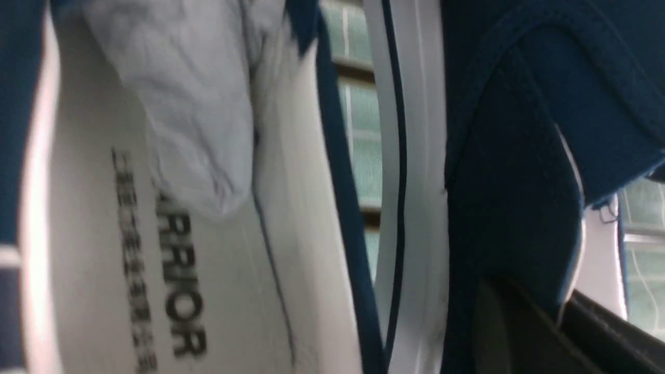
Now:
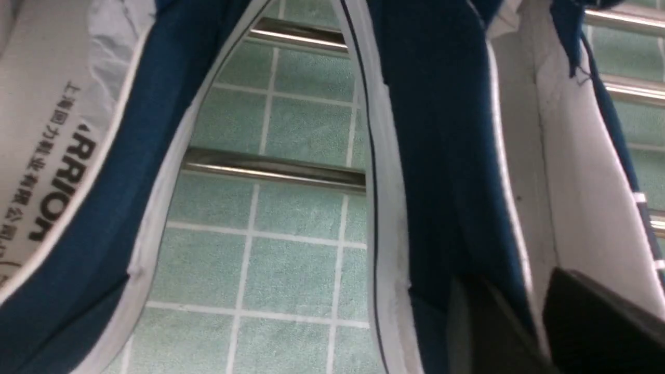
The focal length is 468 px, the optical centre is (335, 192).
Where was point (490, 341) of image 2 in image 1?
on the gripper
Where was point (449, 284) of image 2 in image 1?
on the gripper
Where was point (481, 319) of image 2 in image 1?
on the gripper
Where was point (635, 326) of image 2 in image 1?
on the gripper
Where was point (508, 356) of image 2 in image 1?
on the gripper
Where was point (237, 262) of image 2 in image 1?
hidden
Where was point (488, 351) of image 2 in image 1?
on the gripper
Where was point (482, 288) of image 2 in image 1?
on the gripper
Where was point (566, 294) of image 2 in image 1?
on the gripper
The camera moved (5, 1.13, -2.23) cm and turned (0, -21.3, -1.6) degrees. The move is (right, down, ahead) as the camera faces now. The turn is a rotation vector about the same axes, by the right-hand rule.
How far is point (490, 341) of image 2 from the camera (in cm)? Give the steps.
In image 1: it moves with the camera, so can't triangulate
Depth by eye ~ 8.8 cm
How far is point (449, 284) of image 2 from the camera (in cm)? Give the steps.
In image 1: it moves with the camera, so can't triangulate
Depth by eye ~ 11.1 cm
